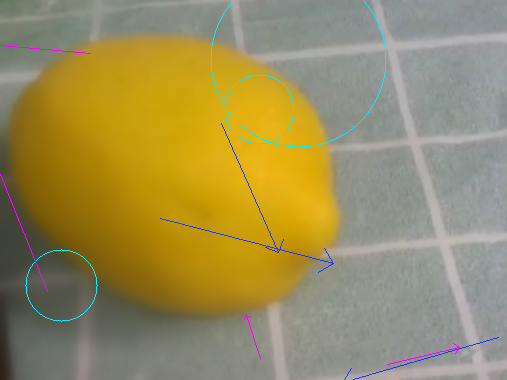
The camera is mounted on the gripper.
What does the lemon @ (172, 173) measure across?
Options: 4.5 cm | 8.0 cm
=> 8.0 cm
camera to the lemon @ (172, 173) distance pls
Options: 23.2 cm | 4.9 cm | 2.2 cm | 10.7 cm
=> 23.2 cm
